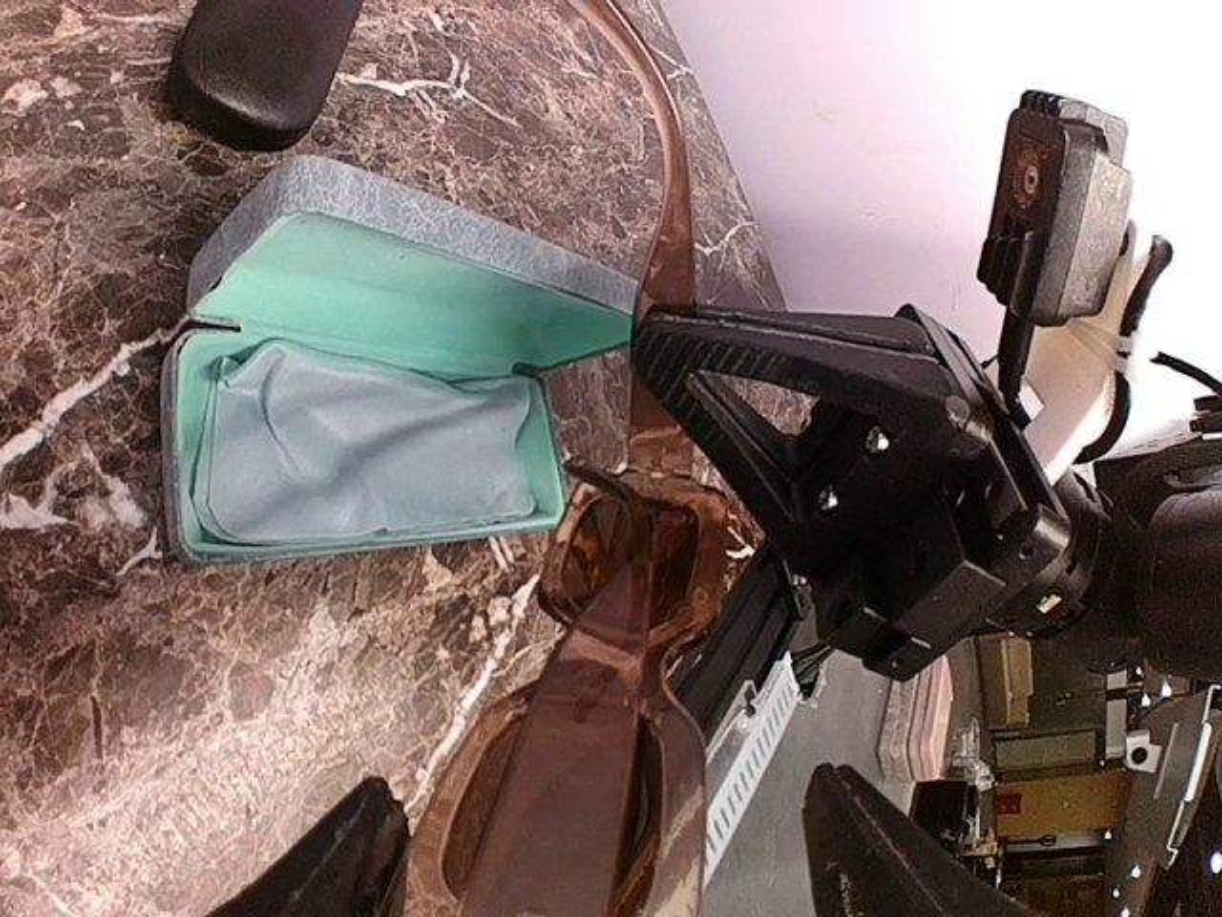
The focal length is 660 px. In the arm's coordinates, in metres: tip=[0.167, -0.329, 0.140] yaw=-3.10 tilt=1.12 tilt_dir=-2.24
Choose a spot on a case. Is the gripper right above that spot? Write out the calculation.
Case: at (340, 262)
Where the gripper would land: (256, 732)
Offset right in the picture ≈ -0.022 m (measured parallel to the ground, though from here the point appears right of the landing spot)
Offset up in the picture ≈ 0.117 m
Picture right, in the arm's axes = (cos(yaw), sin(yaw)) = (cos(-3.10), sin(-3.10)) = (-0.999, -0.042)
Picture up, in the arm's axes = (-sin(yaw), cos(yaw)) = (0.042, -0.999)
Move = offset right × picture right + offset up × picture up = -0.022 × (-0.999, -0.042) + 0.117 × (0.042, -0.999) = (0.027, -0.116) m
Target = tip + move = (0.167, -0.329) + (0.027, -0.116) = (0.194, -0.445) m
Length of the move = √(0.027² + (-0.116)²) = 0.119 m
Lined up (within 0.02 m)? 0.119 ≥ 0.02, so no
